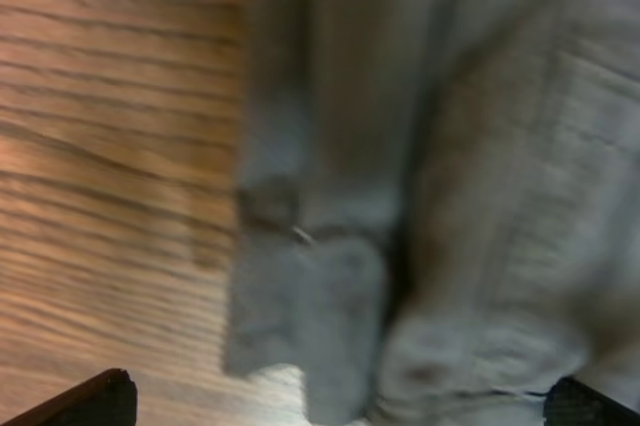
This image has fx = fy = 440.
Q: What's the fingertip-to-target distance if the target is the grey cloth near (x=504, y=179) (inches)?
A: ~2.4 inches
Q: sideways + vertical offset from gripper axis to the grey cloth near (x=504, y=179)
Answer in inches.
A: 1.5 inches right; 1.6 inches up
